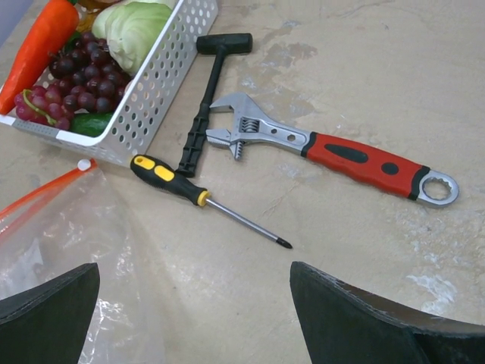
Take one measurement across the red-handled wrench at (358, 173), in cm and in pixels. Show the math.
Actual size ≈ 20.7 cm
Opposite edges: (234, 123), (440, 206)
Size in pixels = √((440 - 234)² + (206 - 123)²) = 222 px
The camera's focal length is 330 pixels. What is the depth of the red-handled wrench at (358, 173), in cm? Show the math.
Depth = focal length × actual size / size in pixels = 330 × 20.7 / 222 = 30.8 cm
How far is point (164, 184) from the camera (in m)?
0.360
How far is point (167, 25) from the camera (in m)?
0.372
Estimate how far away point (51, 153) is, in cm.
47.0
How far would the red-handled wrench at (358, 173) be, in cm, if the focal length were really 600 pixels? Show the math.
Depth = focal length × actual size / size in pixels = 600 × 20.7 / 222 = 55.9 cm
